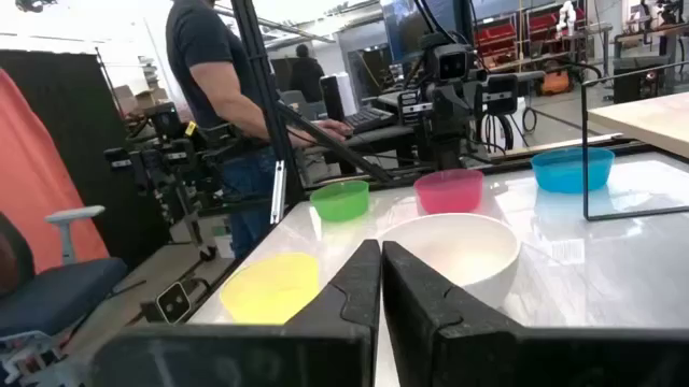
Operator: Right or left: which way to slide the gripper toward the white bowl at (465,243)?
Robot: right
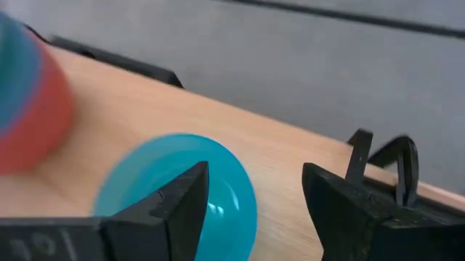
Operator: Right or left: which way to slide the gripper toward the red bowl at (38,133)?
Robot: left
